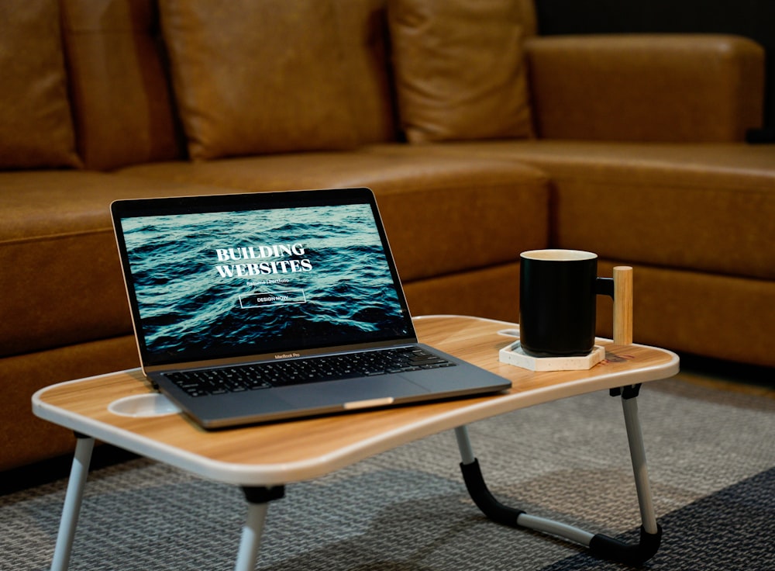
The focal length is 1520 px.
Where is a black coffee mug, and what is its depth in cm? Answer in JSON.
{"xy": [564, 302], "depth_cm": 150.3}
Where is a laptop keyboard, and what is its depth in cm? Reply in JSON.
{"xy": [306, 370], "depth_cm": 144.0}
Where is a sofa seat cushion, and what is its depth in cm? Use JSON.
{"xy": [406, 200], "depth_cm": 235.2}
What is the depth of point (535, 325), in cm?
150.0
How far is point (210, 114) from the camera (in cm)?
261.7
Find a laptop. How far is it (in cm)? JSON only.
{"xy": [275, 309], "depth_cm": 150.9}
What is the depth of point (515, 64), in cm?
315.8
